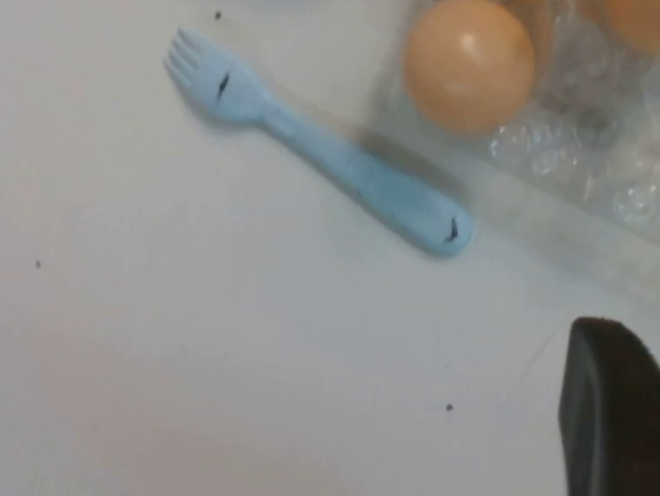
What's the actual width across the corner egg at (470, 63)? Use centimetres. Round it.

4

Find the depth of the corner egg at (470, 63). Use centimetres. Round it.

23

